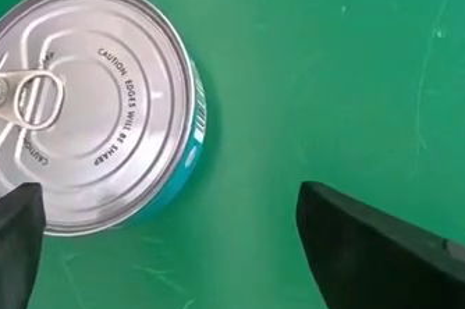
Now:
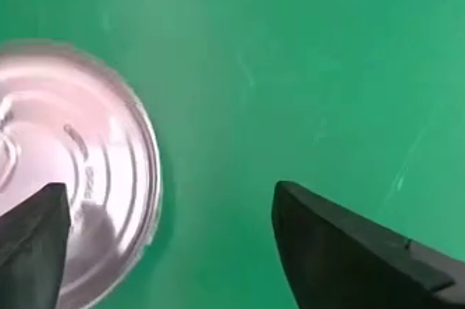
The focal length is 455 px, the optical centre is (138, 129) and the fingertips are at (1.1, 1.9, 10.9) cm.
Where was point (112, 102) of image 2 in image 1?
[141, 24]
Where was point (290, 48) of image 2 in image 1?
out of view
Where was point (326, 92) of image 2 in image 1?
out of view
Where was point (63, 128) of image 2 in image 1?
[101, 55]
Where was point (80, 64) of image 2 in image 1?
out of view
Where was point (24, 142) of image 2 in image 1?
[68, 74]
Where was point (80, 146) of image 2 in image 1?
[119, 69]
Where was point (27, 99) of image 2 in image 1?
[65, 35]
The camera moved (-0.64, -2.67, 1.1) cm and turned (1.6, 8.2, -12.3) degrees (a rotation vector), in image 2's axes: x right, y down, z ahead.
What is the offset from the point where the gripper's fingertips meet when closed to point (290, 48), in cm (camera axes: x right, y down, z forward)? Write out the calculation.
Match in image 1: out of view, so can't triangulate
Estimated depth ≈ 17.2 cm
Right of the camera = (x - centre x) × depth / focal length = (290 - 138) × 17.2 / 455 = 5.7 cm
Down from the camera = (y - centre y) × depth / focal length = (48 - 129) × 17.2 / 455 = -3.1 cm
From the fingertips = (right, down, depth) - fingertips = (5.7, -3.1, 17.2) - (1.1, 1.9, 10.9) = (4.6, -5.0, 6.3) cm
Between the fingers? no
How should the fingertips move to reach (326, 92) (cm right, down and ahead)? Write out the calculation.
Match in image 1: out of view, so can't triangulate
Estimated depth ≈ 16.6 cm
Right of the camera = (x - centre x) × depth / focal length = (326 - 138) × 16.6 / 455 = 6.9 cm
Down from the camera = (y - centre y) × depth / focal length = (92 - 129) × 16.6 / 455 = -1.3 cm
From the fingertips = (right, down, depth) - fingertips = (6.9, -1.3, 16.6) - (1.1, 1.9, 10.9) = (5.8, -3.2, 5.7) cm
Between the fingers? no
